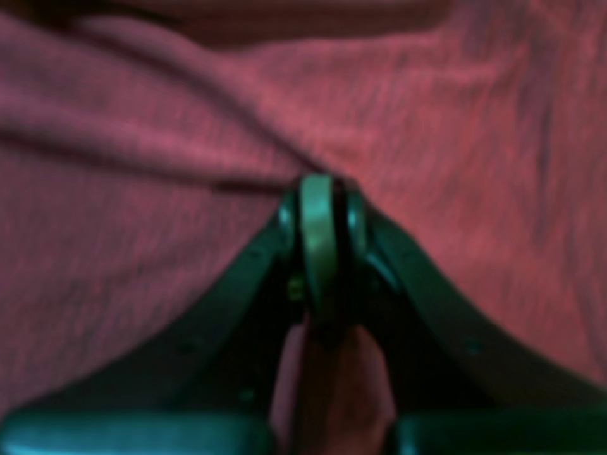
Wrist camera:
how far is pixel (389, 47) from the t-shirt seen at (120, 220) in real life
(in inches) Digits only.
4.3
